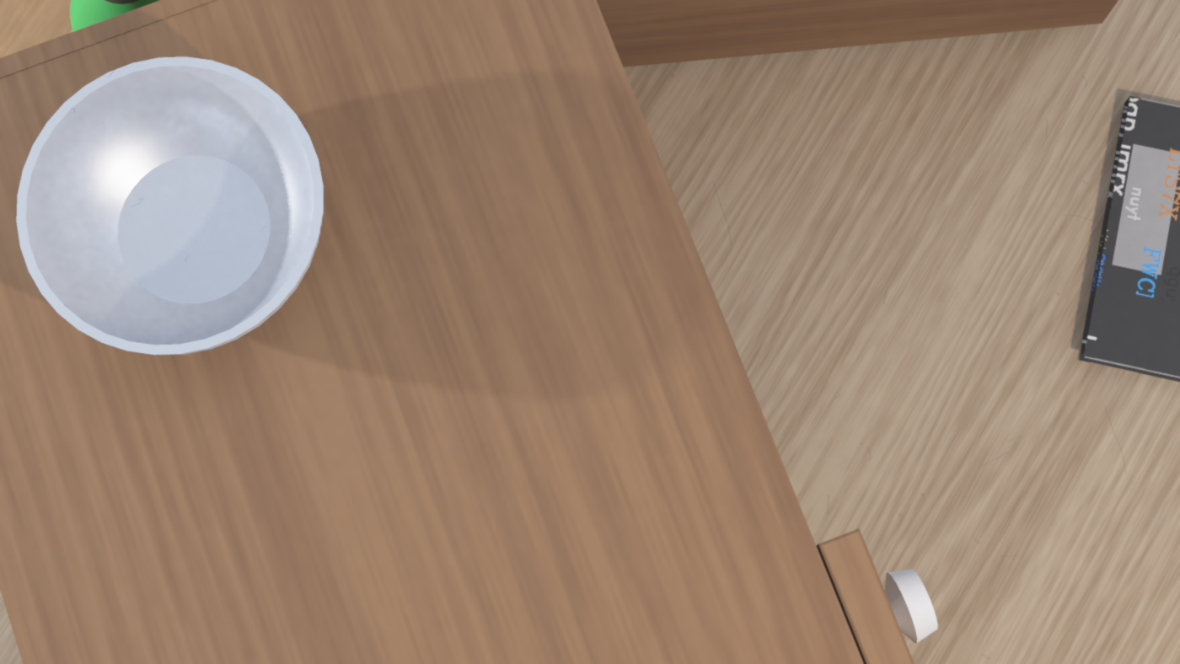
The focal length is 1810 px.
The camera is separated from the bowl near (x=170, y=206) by 59.5 cm.
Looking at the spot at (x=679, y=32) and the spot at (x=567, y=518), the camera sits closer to the spot at (x=567, y=518).
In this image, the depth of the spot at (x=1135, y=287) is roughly 78.9 cm.
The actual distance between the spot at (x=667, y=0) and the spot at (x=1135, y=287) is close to 24.1 cm.
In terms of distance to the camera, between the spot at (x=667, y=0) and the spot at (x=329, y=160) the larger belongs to the spot at (x=667, y=0).
